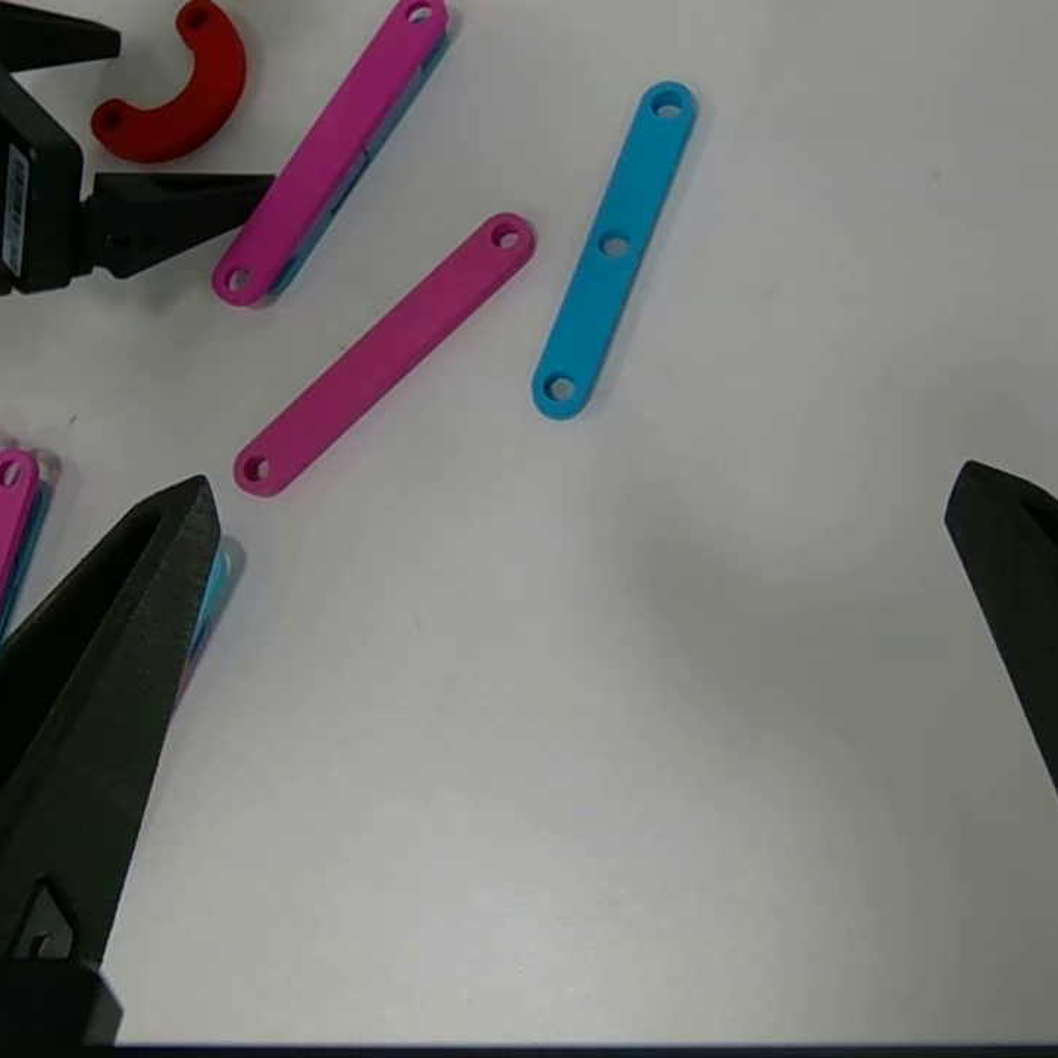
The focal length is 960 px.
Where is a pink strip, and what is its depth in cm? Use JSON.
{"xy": [492, 254], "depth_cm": 31.2}
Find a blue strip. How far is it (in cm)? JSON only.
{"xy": [570, 365], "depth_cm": 29.9}
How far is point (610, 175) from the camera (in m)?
0.318
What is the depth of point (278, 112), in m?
0.351
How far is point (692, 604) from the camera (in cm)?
28.4
